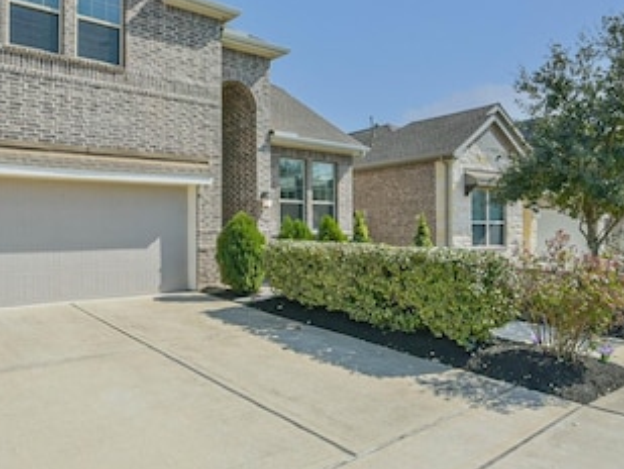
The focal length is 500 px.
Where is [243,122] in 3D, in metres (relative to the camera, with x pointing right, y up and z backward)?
(-1.93, 3.02, -13.12)

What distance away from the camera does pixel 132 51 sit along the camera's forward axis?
9.64 m

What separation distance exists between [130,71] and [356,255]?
5.94 meters

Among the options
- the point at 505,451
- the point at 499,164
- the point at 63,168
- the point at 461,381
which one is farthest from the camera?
the point at 499,164

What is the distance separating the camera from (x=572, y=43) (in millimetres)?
9064

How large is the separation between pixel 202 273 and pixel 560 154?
23.6 ft

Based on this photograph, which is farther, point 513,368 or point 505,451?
point 513,368

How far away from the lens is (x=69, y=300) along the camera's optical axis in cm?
884

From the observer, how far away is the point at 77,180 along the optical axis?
8.89m

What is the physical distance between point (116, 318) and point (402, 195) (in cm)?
1312

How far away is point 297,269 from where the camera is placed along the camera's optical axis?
8.74 meters

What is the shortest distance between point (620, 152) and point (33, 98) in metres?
9.93

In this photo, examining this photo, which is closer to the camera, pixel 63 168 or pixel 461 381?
pixel 461 381

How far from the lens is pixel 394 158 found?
19144 millimetres

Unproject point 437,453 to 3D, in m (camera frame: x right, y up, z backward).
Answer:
(0.91, -1.66, -3.95)

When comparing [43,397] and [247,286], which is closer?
[43,397]

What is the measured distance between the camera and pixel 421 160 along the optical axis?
18136 millimetres

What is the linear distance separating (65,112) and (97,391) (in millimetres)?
6053

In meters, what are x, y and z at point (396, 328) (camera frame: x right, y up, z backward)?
(1.14, -1.33, -7.28)

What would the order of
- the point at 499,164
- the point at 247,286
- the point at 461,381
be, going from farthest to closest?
1. the point at 499,164
2. the point at 247,286
3. the point at 461,381

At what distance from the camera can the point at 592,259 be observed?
601 centimetres

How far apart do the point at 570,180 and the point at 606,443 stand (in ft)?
18.5

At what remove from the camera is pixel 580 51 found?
8.98m
